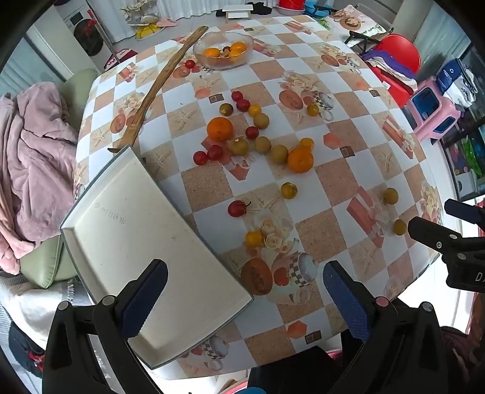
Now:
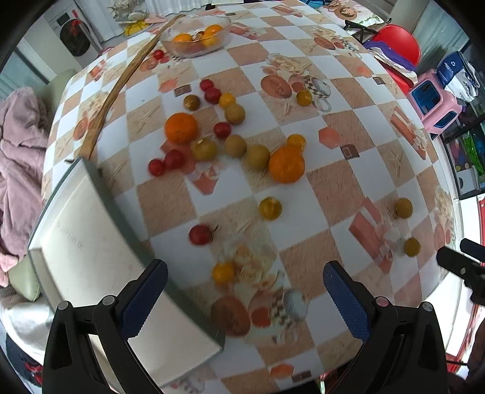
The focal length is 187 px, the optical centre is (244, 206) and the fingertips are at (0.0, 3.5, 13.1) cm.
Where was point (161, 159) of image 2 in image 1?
[205, 152]
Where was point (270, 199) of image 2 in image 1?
[288, 184]
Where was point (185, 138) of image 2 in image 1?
[224, 137]
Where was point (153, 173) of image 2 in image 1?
[197, 162]
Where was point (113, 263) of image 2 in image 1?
[157, 234]
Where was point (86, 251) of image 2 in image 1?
[128, 226]
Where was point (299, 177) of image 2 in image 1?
[309, 169]
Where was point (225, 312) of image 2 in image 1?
[253, 273]
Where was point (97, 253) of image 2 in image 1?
[140, 227]
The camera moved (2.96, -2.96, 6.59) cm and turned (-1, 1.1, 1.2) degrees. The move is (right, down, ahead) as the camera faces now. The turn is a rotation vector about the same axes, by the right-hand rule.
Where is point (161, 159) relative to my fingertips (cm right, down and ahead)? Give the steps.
Match in image 1: (205, 152)
Lens distortion: too large to triangulate
Depth by eye ≈ 19.3 cm
Right of the camera ≈ -9.5 cm
Down from the camera ≈ -5.4 cm
From the fingertips = (right, down, depth) − fingertips = (-9.5, -5.4, 19.3) − (0.0, 3.5, 13.1) = (-9.5, -8.9, 6.2) cm
Between the fingers? no
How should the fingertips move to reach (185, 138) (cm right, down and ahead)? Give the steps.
Match in image 1: (224, 137)
Lens distortion: too large to triangulate
Depth by eye ≈ 19.0 cm
Right of the camera ≈ -6.5 cm
Down from the camera ≈ -7.5 cm
From the fingertips = (right, down, depth) − fingertips = (-6.5, -7.5, 19.0) − (0.0, 3.5, 13.1) = (-6.5, -11.0, 5.9) cm
Between the fingers? no
